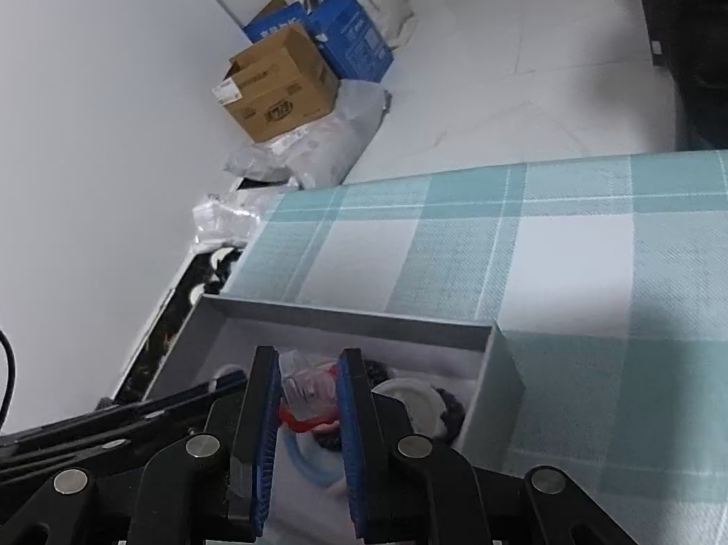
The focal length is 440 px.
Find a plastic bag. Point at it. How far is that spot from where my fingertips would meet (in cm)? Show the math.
Where the fingertips would meet: pixel (313, 367), depth ≈ 12.9 cm
Plastic bag: pixel (319, 151), depth ≈ 105.8 cm
Ahead = object depth - fingertip depth = 105.8 - 12.9 = 92.9 cm
Right of the fingertips ≈ 2.2 cm
Down from the fingertips ≈ -27.3 cm
Straight-line distance = √(ahead² + right² + down²) = √(92.9² + 2.2² + (-27.3)²) = 96.9 cm
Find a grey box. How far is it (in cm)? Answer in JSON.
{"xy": [465, 358], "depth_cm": 17.4}
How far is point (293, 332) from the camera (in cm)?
24.4
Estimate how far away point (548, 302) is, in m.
0.196
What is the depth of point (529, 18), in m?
1.095
